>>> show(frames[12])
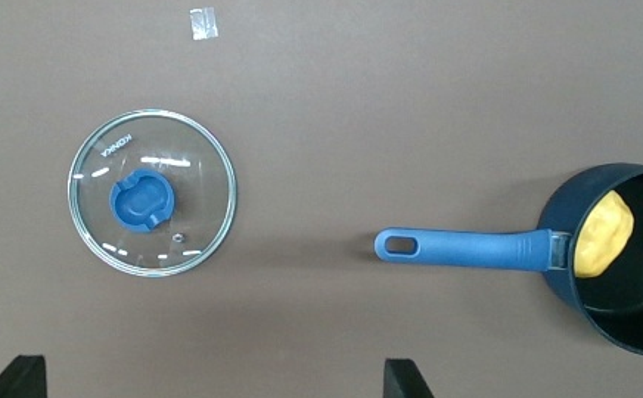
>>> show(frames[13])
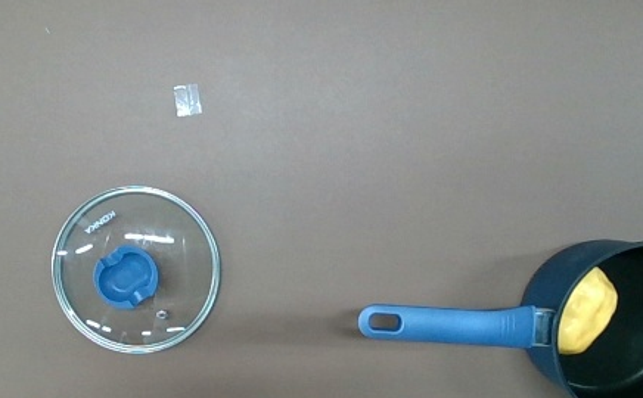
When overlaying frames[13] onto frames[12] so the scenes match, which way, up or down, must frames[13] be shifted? Up
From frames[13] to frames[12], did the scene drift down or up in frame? Up
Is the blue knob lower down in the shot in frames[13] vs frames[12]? Yes
